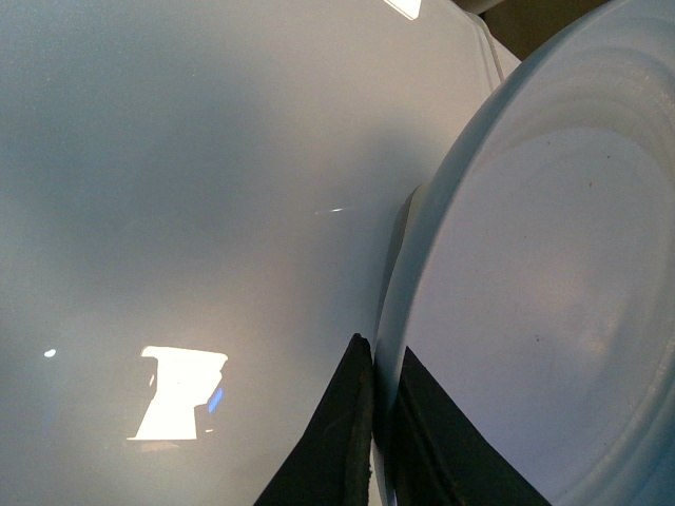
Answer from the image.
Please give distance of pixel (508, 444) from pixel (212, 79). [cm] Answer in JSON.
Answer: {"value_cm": 34.8}
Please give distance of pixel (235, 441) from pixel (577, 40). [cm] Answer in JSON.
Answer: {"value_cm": 36.0}
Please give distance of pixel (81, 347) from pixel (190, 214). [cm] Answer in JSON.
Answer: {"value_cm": 12.5}
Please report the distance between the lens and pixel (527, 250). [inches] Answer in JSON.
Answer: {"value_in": 5.2}
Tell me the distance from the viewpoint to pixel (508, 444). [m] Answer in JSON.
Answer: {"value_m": 0.145}
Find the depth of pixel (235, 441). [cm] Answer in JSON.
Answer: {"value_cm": 35.6}
